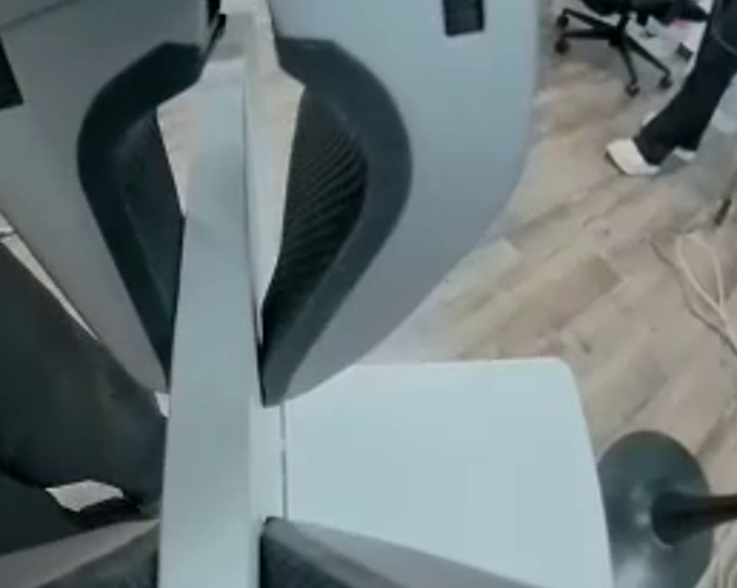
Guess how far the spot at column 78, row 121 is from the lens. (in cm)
Roughly 6.9 cm.
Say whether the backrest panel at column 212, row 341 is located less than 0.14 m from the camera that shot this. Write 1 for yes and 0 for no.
1
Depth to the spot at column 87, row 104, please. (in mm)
That's 68 mm.
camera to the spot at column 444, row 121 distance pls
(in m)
It's 0.089 m away.
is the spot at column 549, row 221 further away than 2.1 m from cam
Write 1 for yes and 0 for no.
0
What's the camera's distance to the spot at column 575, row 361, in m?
I'd say 1.136 m.
